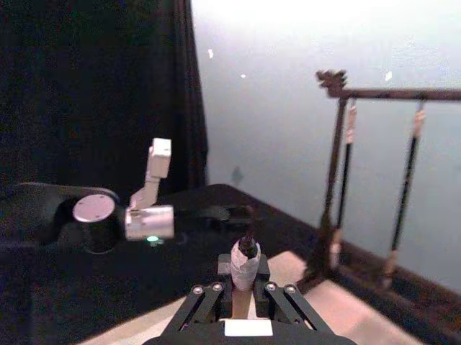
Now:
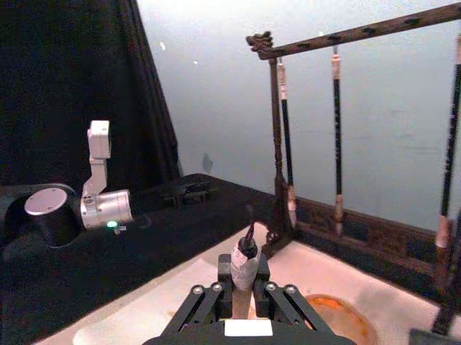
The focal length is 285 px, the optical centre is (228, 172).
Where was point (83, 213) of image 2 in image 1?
[127, 224]
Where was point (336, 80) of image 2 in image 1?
[414, 137]
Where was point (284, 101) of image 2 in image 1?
[348, 145]
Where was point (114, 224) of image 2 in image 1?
[155, 239]
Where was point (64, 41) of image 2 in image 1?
[117, 38]
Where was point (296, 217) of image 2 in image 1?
[338, 260]
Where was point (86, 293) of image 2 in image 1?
[115, 301]
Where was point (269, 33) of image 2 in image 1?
[343, 73]
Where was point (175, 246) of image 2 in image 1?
[204, 263]
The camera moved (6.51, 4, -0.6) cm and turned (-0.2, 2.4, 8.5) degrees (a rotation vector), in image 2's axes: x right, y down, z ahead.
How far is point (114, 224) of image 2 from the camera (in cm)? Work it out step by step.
Same point in image 1: (155, 239)
Lens distortion: small
Without the rotation = (155, 239) rotated by (0.2, -2.4, -8.5) degrees = (153, 250)
Shift in x = 153 - 114 = 39 px
Pixels from centre = 153 - 228 = -75 px
Depth = (focal length × move right - pixels from centre × move ahead) / shift = (285 × 6.51 - (-75) × (-0.6)) / 39 = (1855.35 - 45) / 39 = 1810.35 / 39 = 46.4 cm
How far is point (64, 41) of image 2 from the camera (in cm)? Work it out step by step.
Same point in image 1: (117, 38)
Lens distortion: small
Without the rotation = (117, 38) rotated by (0.2, -2.4, -8.5) degrees = (84, 53)
Shift in x = 84 - 64 = 20 px
Pixels from centre = 84 - 228 = -144 px
Depth = (focal length × move right - pixels from centre × move ahead) / shift = (285 × 6.51 - (-144) × (-0.6)) / 20 = (1855.35 - 86.4) / 20 = 1768.95 / 20 = 88.4 cm
